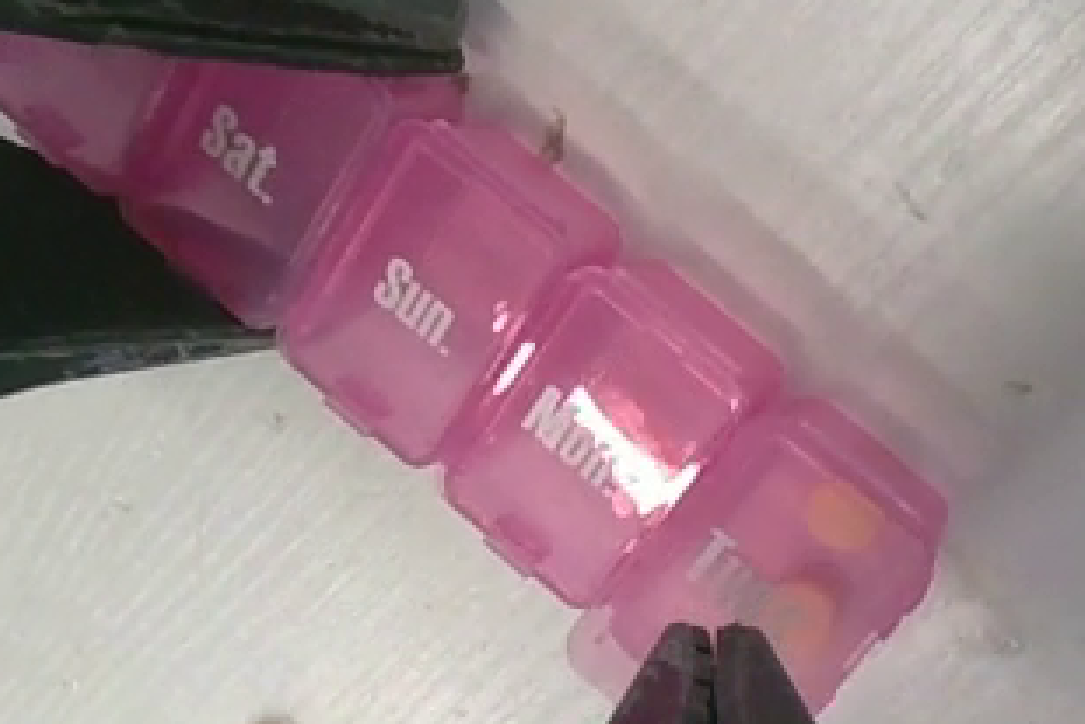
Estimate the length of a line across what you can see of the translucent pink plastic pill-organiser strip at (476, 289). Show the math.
Real size ≈ 4.2 cm
Edges: (359, 428), (568, 182)
Size in pixels = √((568 - 359)² + (428 - 182)²) = 323 px
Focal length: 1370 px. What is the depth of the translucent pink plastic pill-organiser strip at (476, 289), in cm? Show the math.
Distance = focal length · real size / size in pixels = 1370 · 4.2 / 323 = 17.8 cm
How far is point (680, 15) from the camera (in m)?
0.174
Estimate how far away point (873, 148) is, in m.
0.171
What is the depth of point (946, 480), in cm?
18.0
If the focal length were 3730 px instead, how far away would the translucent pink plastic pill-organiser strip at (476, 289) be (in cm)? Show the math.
Distance = focal length · real size / size in pixels = 3730 · 4.2 / 323 = 48.5 cm
